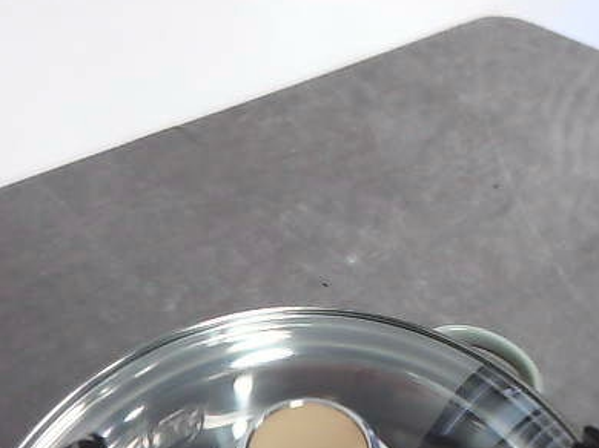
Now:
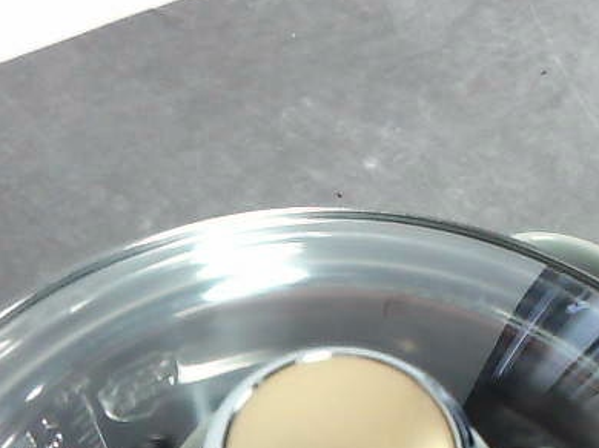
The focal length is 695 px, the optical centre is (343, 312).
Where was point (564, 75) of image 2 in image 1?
[511, 189]
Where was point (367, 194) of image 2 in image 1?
[348, 284]
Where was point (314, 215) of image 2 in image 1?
[299, 312]
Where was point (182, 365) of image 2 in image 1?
[206, 415]
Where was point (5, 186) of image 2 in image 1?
[58, 273]
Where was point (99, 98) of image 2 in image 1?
[133, 202]
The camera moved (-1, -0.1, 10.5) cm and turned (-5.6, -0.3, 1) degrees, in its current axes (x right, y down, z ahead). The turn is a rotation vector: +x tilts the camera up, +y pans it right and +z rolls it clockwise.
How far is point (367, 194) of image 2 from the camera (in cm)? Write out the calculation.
Match in image 1: (348, 284)
Lens distortion: small
With the camera's turn undone = (348, 284) rotated by (5.6, 0.3, -1) degrees = (351, 215)
Disparity in y = 215 - 194 = 21 px
Pixels from centre = 215 - 312 = -97 px
Depth = (focal length × move down - pixels from centre × move ahead) / disparity = (695 × (-0.1) - (-97) × 10.5) / 21 = (-69.5 - (-1018.5)) / 21 = 949 / 21 = 45.2 cm
